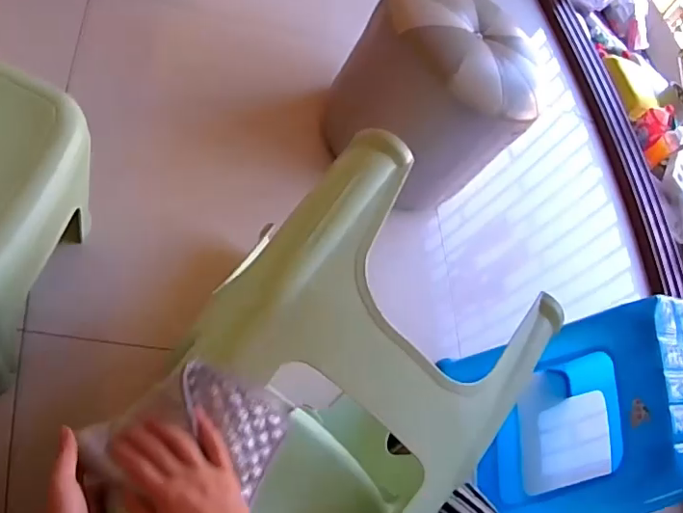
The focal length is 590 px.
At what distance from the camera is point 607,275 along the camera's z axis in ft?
8.843

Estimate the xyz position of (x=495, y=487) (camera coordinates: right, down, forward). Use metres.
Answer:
(0.259, 0.370, 0.881)

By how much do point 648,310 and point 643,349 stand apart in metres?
0.056

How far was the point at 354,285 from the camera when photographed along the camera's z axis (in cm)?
60.1

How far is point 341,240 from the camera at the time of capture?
0.620 metres

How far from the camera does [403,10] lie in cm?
97.5

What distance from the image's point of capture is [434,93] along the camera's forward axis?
3.034ft

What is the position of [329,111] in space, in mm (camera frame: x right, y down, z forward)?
(-21, -286, 1149)

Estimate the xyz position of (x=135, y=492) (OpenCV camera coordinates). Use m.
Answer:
(-0.161, 0.200, 0.442)

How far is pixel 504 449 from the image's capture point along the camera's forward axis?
903 mm

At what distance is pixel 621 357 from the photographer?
754 mm

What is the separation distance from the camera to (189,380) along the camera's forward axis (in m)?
0.515

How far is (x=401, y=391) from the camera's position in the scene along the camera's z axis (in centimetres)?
58.1
